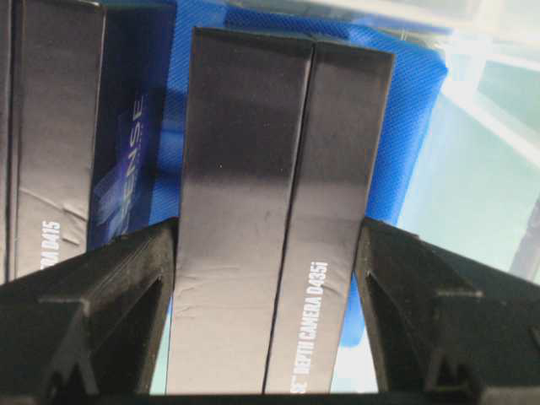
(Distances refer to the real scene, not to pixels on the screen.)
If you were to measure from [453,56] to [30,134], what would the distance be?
0.502 feet

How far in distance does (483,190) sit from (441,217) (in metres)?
0.032

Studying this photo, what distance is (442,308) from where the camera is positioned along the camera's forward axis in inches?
3.71

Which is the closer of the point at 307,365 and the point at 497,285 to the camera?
the point at 497,285

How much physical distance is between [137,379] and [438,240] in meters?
0.122

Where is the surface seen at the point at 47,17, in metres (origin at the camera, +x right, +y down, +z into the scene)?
(-0.054, -0.048, 0.136)

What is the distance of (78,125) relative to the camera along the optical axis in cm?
14.5

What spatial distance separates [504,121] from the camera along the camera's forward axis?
0.535 feet

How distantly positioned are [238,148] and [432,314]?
65 millimetres

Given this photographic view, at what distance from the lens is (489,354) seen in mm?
79

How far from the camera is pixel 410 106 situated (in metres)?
0.218

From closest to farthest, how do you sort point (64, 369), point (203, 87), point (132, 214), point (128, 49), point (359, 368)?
point (64, 369) → point (203, 87) → point (128, 49) → point (132, 214) → point (359, 368)

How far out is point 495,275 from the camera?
4.13 inches

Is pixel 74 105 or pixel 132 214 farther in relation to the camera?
pixel 132 214

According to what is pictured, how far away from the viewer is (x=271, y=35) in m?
0.132

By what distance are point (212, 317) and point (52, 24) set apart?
8.9 centimetres

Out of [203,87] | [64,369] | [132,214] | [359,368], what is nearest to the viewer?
[64,369]

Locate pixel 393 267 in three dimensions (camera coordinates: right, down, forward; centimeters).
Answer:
(2.8, 1.2, 12.1)

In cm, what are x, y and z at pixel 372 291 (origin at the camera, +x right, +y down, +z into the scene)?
(2.7, 2.0, 14.0)

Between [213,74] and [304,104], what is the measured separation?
2.4 centimetres

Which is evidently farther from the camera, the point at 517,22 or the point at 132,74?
the point at 132,74

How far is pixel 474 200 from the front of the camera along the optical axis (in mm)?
176

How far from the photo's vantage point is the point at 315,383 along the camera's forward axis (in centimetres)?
17.0
